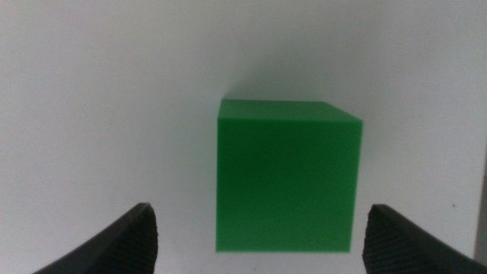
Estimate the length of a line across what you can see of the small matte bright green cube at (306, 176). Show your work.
Physical size ≈ 4.8 cm
Endpoints: (217, 175), (357, 177)
Apparent size = √((357 − 217)² + (177 − 175)²) = 140 px
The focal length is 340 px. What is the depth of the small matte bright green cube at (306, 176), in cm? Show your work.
Distance from the camera = focal length × physical size / apparent size = 340 × 4.8 / 140 = 11.7 cm
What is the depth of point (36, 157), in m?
0.16
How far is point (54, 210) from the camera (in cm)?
16.7
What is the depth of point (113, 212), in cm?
16.8
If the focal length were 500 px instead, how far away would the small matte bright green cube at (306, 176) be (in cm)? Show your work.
Distance from the camera = focal length × physical size / apparent size = 500 × 4.8 / 140 = 17.1 cm
